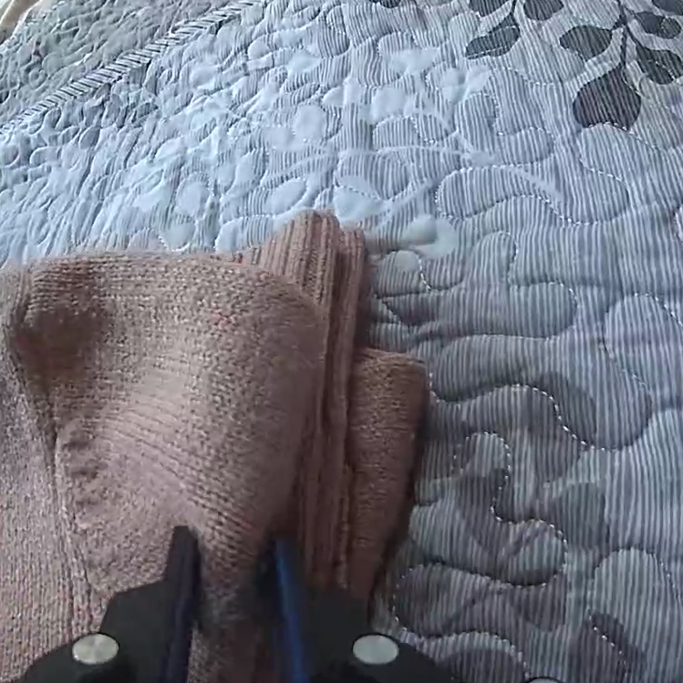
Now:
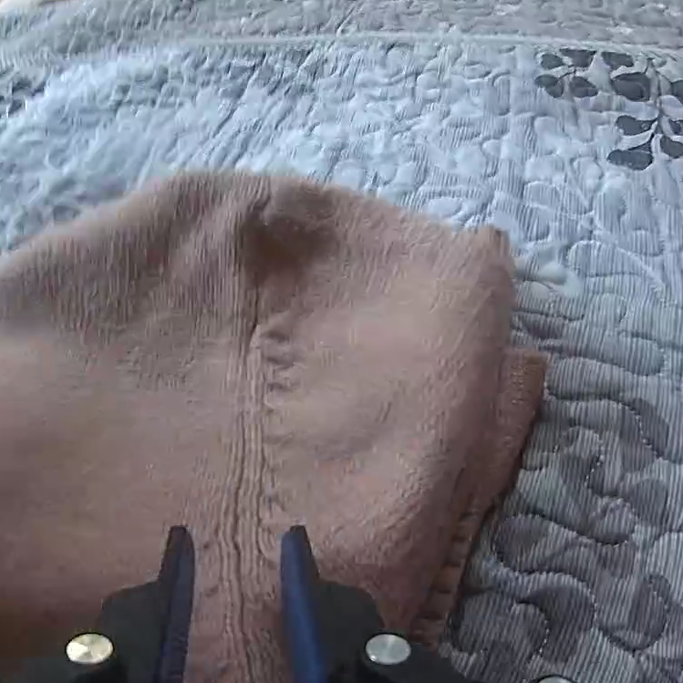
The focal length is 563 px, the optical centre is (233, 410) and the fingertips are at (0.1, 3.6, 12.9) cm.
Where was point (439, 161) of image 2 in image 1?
[276, 140]
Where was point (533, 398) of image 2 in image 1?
[409, 416]
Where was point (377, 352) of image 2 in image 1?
[166, 435]
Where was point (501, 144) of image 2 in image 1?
[343, 89]
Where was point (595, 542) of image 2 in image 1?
[512, 586]
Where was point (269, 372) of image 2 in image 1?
[76, 488]
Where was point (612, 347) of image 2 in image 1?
[502, 310]
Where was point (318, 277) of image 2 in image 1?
[101, 366]
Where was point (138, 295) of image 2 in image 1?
out of view
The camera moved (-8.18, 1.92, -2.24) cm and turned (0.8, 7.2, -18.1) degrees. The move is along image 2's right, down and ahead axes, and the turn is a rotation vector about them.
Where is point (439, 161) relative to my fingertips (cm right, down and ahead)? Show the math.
Same point in image 1: (276, 140)
Lens distortion: too large to triangulate
Estimated depth ≈ 26.9 cm
Right of the camera ≈ 11.2 cm
Down from the camera ≈ -13.5 cm
Offset = (right, down, depth) − fingertips = (11.2, -13.5, 26.9) − (0.1, 3.6, 12.9) = (11.1, -17.1, 14.0) cm
Between the fingers? no
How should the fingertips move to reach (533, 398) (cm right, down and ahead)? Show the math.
Same point in image 1: (409, 416)
Lens distortion: too large to triangulate
Estimated depth ≈ 18.0 cm
Right of the camera ≈ 10.7 cm
Down from the camera ≈ -0.4 cm
Offset = (right, down, depth) − fingertips = (10.7, -0.4, 18.0) − (0.1, 3.6, 12.9) = (10.6, -4.0, 5.1) cm
Between the fingers? no
